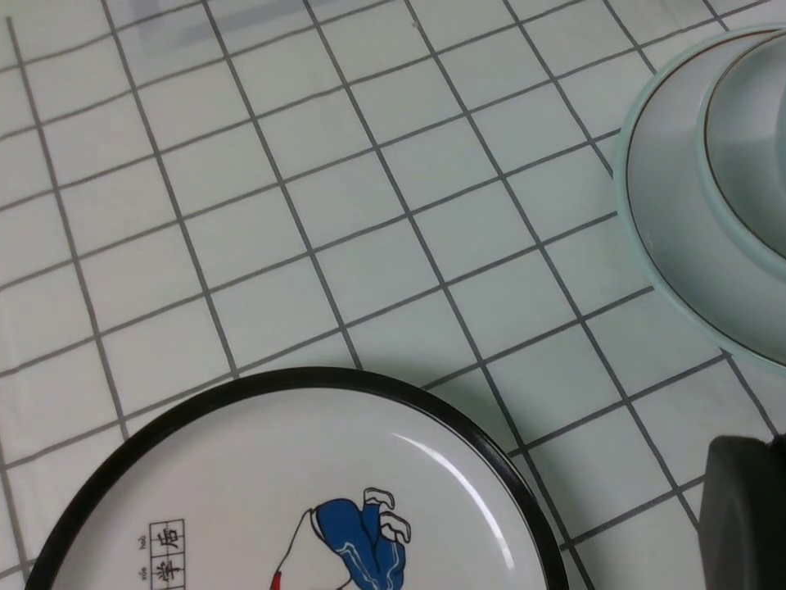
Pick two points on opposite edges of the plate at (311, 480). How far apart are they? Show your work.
True size ≈ 15.6 cm
Edge pixels: (89, 478), (521, 478)
Size in the image = 521 - 89 = 432 px
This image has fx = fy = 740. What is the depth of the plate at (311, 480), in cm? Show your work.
Distance from the camera = focal length × true size / size in the image = 740 × 15.6 / 432 = 26.7 cm
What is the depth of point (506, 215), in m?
0.34
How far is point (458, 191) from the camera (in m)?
0.34
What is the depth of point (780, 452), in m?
0.11
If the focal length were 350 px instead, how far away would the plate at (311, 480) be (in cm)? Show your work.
Distance from the camera = focal length × true size / size in the image = 350 × 15.6 / 432 = 12.6 cm
